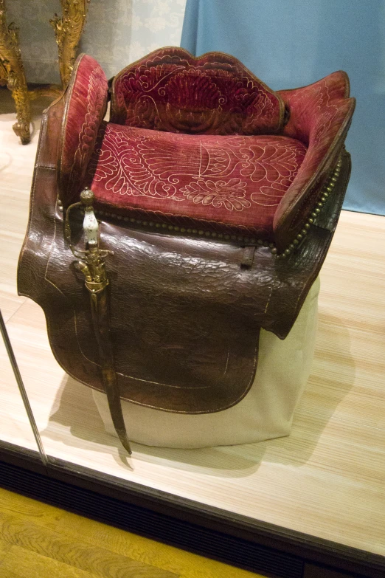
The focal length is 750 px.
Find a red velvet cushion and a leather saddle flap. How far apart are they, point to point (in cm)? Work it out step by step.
Red velvet cushion: pixel (195, 177), depth ≈ 142.1 cm
Leather saddle flap: pixel (165, 320), depth ≈ 131.6 cm
Difference across the image ≈ 27.0 cm
Depth difference = 142.1 - 131.6 = 10.5 cm
Straight-line distance = sqrt(difference across the image^2 + depth difference^2) = sqrt(27.0^2 + 10.5^2) = 29.0 cm
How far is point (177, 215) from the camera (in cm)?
134.1
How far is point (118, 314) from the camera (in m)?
1.330
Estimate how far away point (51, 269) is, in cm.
133.1
